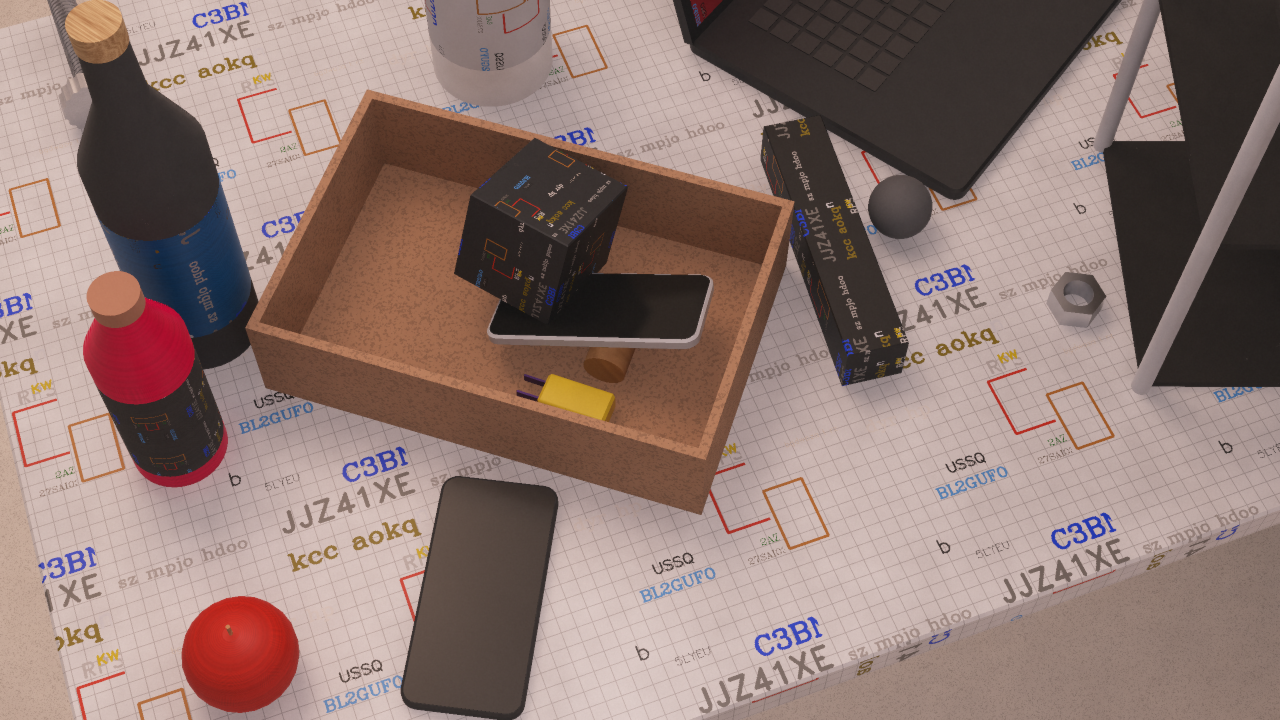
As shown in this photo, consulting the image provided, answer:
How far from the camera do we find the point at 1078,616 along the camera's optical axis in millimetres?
2060

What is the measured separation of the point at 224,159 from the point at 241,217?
5.3 centimetres

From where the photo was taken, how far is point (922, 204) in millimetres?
1250

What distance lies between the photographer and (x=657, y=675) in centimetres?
111.6

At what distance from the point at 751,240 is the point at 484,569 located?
29.0cm

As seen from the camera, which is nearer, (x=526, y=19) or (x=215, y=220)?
(x=215, y=220)

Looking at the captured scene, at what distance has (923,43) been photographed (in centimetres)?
135.6

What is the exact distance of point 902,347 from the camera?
1195mm

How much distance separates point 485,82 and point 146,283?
30.3 centimetres

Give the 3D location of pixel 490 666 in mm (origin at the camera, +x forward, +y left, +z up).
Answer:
(1110, 90, -184)

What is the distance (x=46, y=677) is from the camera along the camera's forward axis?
201.7 cm

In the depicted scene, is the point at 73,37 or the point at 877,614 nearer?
the point at 73,37

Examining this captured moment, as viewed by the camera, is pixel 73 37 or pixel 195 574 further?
pixel 195 574

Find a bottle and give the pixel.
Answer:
[152,383]

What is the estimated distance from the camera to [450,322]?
1241 mm

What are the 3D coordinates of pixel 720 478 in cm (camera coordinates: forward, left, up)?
(118.5, -5.2, -7.6)

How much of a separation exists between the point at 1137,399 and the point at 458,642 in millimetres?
471

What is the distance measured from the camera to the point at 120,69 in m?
1.003
